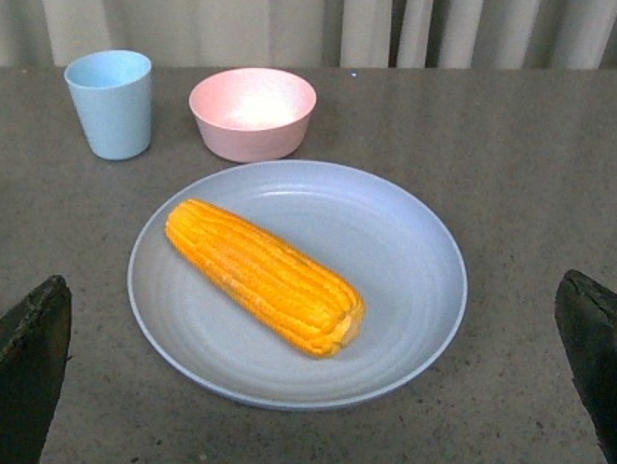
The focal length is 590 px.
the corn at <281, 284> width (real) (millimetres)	49
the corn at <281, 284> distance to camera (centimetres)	36
